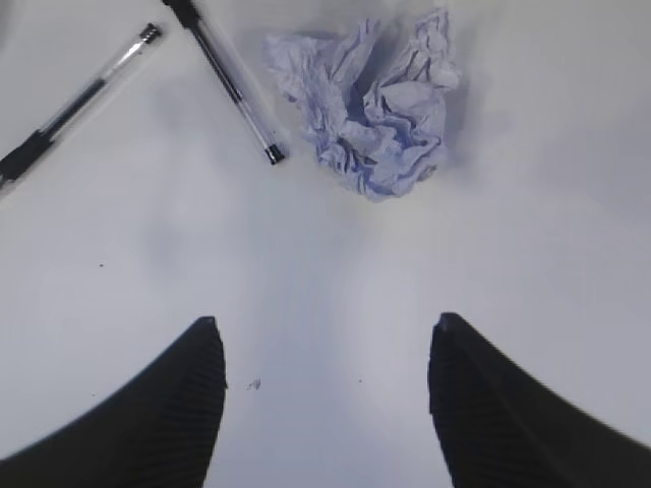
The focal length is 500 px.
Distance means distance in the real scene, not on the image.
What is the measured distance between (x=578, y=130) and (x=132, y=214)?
235mm

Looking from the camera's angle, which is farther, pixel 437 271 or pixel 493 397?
pixel 437 271

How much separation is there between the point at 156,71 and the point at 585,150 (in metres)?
0.223

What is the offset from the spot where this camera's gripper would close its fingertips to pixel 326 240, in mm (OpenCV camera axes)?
(0, -17, 144)

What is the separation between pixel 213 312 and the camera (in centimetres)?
27.4

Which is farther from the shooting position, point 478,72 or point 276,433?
point 276,433

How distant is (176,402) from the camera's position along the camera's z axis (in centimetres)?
8.6

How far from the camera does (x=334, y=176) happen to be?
260mm

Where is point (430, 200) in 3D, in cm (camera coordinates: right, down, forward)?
(5.3, -1.3, 25.8)

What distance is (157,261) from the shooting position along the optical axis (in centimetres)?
27.5

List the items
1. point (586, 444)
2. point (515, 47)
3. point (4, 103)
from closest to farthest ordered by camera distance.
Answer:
point (586, 444) < point (515, 47) < point (4, 103)

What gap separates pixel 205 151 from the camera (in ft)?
0.874

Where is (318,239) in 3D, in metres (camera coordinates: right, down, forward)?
(-0.005, 0.008, 0.265)

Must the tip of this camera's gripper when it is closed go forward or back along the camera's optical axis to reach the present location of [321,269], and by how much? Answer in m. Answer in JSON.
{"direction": "forward", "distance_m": 0.145}

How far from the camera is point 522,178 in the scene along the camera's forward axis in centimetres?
25.2

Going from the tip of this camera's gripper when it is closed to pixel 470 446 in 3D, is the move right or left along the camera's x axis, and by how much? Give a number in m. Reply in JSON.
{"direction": "right", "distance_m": 0.027}

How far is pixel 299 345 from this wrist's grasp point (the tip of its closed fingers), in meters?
0.156

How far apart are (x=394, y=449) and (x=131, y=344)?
0.511 feet

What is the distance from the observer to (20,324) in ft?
0.938

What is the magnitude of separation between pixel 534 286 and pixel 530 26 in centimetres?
12.9

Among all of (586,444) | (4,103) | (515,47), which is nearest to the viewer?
(586,444)

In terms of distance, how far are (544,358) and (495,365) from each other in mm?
192

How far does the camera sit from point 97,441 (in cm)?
7.0

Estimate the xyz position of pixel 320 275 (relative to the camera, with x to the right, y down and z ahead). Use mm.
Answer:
(-4, 27, 267)

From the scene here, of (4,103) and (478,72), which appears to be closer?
(478,72)

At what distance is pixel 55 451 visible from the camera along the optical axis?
0.067m

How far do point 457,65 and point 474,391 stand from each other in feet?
0.653
